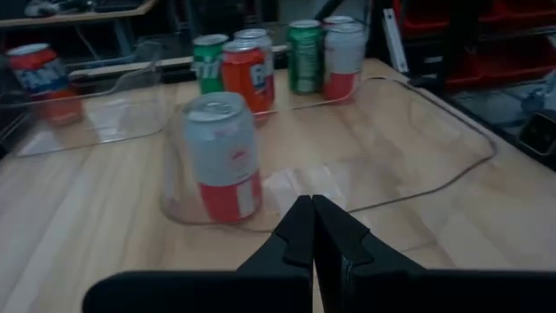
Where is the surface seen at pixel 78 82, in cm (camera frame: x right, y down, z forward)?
(-44.5, -16.6, 64.2)

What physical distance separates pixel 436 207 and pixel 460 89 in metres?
1.820

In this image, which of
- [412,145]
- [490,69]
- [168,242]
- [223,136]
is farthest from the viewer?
[490,69]

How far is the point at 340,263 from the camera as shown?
0.066 meters

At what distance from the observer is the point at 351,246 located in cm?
6.6

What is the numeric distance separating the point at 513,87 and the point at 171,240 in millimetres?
2352

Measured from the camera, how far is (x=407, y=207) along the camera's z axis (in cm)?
31.1

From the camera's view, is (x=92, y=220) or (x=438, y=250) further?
(x=92, y=220)

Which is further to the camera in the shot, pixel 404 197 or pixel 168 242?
pixel 404 197

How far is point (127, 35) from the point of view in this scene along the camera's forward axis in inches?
99.75

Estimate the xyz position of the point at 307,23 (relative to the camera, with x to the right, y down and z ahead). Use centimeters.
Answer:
(5.1, -23.0, 49.7)

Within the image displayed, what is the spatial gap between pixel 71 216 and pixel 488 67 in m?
2.211

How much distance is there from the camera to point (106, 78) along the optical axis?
65.5 cm

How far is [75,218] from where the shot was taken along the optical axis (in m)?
0.326

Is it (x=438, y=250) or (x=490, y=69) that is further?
(x=490, y=69)

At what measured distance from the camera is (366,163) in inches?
14.86

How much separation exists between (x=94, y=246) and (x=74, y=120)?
1.077 ft

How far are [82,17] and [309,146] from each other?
249.9 cm

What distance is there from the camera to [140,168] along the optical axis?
0.396 meters

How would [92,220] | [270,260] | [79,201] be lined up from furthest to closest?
[79,201]
[92,220]
[270,260]

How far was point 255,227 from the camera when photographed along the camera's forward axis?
0.990ft

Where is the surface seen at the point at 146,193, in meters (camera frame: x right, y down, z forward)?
(-0.161, 0.046, 0.353)

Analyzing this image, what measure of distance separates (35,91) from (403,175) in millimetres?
573
